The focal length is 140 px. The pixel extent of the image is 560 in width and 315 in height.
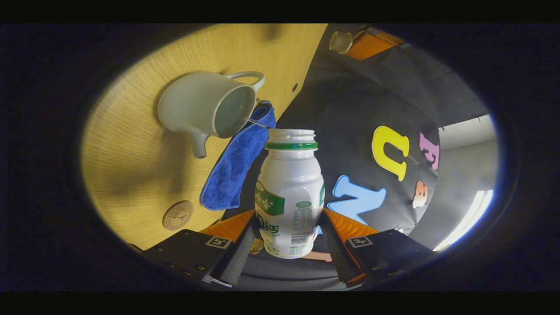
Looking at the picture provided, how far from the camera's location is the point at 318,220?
0.403 feet

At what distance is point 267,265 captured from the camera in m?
0.448

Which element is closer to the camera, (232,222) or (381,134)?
(232,222)

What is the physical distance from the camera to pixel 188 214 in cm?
22.5

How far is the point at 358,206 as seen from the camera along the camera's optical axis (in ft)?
1.685

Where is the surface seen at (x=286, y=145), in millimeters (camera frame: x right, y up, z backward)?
(7, 20, -96)

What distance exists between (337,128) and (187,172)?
653mm

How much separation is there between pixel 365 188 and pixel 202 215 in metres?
0.602

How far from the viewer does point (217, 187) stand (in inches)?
10.59

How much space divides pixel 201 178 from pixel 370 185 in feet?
2.040

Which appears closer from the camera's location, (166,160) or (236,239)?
(236,239)

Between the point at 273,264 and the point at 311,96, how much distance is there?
96.9 centimetres

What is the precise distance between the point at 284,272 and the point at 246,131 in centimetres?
57.5

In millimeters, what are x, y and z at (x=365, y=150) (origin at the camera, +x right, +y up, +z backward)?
(413, 112, -582)

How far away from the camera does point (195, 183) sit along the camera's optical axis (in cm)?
21.4

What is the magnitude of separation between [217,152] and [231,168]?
0.055 meters

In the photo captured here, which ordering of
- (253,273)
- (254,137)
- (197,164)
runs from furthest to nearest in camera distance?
1. (253,273)
2. (254,137)
3. (197,164)

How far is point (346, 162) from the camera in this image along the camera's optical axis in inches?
22.29

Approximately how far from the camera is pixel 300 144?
0.318 feet

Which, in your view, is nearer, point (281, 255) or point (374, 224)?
point (281, 255)

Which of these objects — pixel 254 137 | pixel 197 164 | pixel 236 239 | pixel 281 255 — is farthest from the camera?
pixel 254 137

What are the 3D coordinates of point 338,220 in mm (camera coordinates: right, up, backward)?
(53, -48, -109)

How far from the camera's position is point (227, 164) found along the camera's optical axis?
10.76 inches
